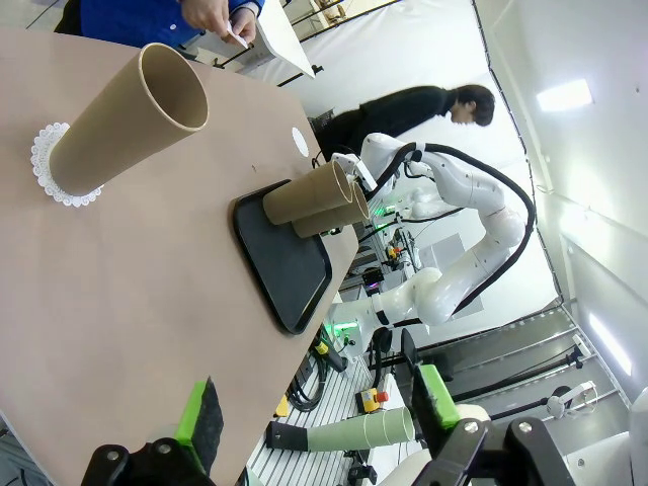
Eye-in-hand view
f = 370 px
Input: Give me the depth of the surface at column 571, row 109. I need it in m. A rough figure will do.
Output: 2.5 metres
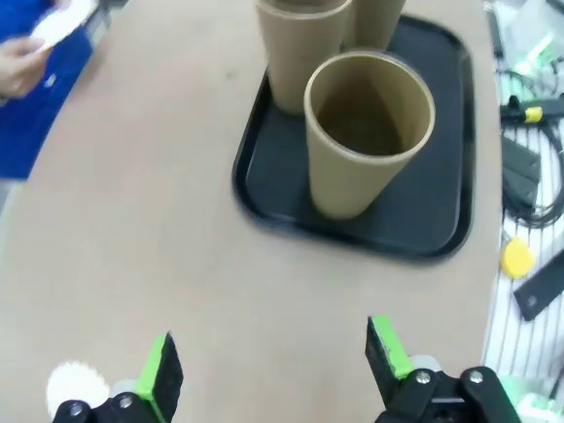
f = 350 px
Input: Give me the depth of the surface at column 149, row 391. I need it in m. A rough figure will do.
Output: 0.1 metres
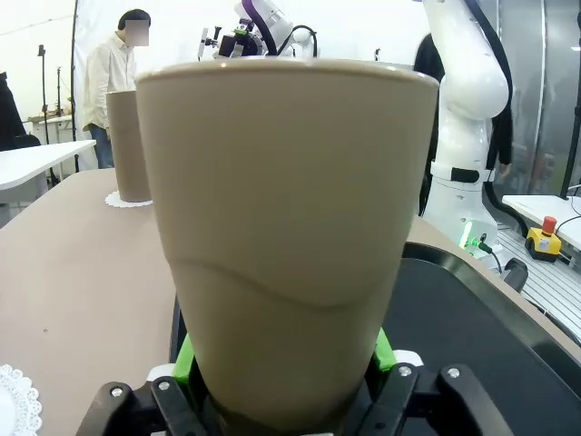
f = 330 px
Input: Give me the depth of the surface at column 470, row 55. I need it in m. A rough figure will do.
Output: 0.4 metres
